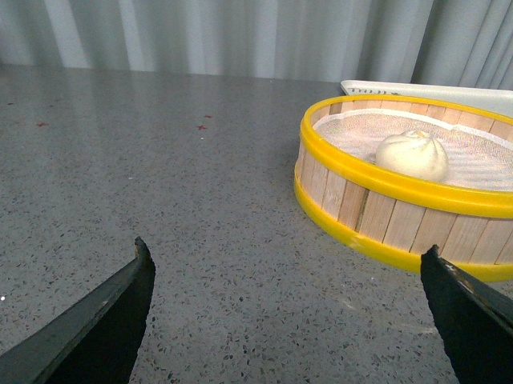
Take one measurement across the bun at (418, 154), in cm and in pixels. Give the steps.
Actual size ≈ 5.6 cm
Edge pixels: (379, 144), (448, 162)
Size in pixels = √((448 − 379)² + (162 − 144)²) = 71 px
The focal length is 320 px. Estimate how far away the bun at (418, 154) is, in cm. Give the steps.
Distance = focal length × actual size / size in pixels = 320 × 5.6 / 71 = 25.2 cm
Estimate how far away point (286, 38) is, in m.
0.688
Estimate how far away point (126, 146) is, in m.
0.374
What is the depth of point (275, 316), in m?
0.183
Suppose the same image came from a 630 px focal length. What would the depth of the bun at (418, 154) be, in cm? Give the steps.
Distance = focal length × actual size / size in pixels = 630 × 5.6 / 71 = 49.7 cm
